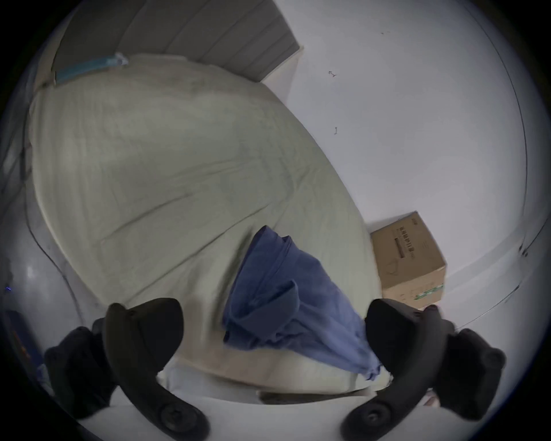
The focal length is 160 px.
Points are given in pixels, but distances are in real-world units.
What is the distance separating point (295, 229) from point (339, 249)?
21.9 centimetres

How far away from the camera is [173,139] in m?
0.164

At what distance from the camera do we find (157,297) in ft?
0.308

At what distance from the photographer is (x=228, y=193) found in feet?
0.667

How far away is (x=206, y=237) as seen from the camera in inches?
6.04

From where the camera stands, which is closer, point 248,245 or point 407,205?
point 248,245

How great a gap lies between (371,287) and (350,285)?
34.2cm

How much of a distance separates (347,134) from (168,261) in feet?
3.873

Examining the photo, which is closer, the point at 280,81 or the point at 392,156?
the point at 280,81

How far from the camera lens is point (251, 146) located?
1.007ft

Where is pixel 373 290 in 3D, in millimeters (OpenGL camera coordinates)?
(471, -332, -652)

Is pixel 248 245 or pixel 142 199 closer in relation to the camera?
pixel 142 199

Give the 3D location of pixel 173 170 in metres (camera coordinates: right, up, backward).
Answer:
(-0.112, 0.055, -0.151)

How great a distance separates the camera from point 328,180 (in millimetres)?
709

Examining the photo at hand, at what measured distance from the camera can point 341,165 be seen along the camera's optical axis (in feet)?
3.527

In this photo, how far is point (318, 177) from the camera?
1.956 feet

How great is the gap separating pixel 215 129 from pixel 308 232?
0.869ft

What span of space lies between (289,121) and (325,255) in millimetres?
688

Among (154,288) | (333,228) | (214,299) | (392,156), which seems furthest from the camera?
(392,156)

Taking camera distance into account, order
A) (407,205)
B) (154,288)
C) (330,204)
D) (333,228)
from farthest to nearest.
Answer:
(407,205) > (330,204) > (333,228) > (154,288)

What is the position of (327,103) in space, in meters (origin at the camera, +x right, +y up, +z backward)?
(0.334, 0.766, -0.848)

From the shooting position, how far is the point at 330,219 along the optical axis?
49.0 centimetres

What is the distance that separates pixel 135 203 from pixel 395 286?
1224mm
